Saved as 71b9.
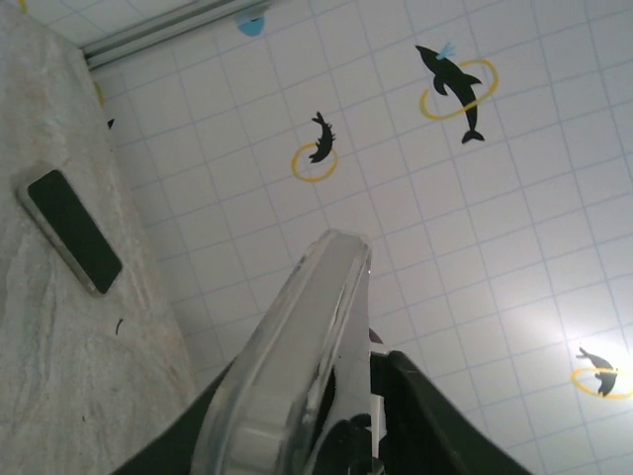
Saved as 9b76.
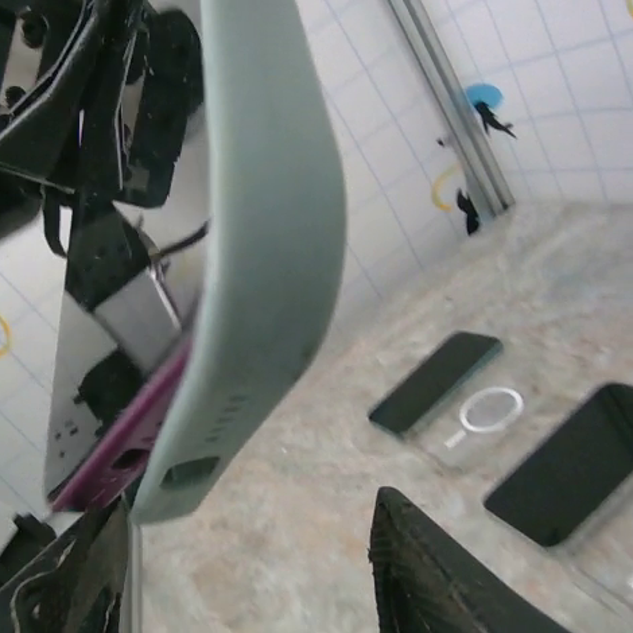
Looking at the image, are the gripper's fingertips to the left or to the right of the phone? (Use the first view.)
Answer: right
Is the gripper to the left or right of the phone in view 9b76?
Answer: left
